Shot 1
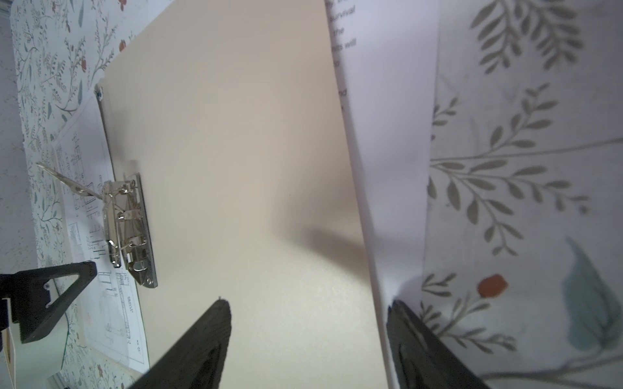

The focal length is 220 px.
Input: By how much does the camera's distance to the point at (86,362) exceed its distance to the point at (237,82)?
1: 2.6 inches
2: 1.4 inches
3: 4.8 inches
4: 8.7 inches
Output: 4
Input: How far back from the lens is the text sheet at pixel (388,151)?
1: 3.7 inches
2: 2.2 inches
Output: 1
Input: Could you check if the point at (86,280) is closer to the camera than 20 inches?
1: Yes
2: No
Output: 1
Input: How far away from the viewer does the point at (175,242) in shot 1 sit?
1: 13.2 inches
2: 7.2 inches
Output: 2
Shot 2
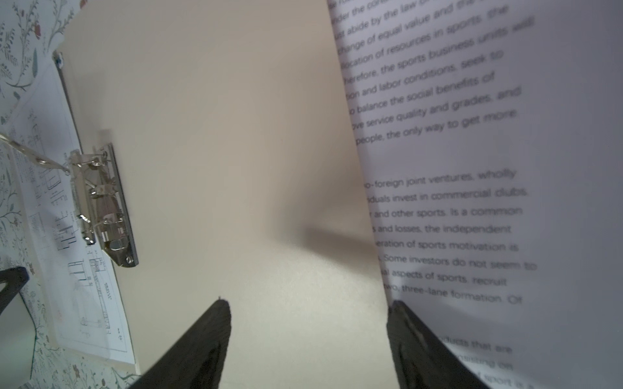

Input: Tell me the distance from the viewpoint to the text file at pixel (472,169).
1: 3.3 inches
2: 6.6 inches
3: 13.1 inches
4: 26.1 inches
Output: 1
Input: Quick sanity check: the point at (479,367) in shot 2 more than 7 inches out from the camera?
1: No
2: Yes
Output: 1
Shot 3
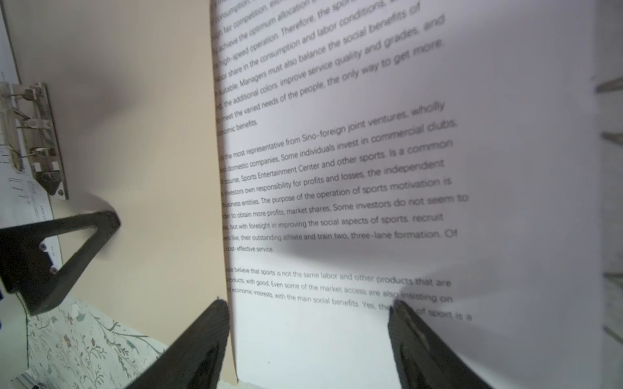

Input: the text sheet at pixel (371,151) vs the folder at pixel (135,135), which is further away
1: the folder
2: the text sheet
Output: 1
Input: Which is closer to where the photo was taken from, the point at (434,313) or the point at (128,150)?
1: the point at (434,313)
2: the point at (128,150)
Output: 1
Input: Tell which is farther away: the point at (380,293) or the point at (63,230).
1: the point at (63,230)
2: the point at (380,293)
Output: 1
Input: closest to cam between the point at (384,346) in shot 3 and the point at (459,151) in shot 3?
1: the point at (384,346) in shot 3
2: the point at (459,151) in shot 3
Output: 2
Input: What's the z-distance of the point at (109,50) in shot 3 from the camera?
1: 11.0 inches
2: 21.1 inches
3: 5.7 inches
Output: 3
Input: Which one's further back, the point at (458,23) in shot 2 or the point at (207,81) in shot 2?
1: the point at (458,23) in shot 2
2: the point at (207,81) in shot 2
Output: 2
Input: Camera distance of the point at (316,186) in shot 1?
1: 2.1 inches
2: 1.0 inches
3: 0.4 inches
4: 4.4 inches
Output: 4
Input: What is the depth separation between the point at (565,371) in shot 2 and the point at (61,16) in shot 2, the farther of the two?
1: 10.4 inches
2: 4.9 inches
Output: 2
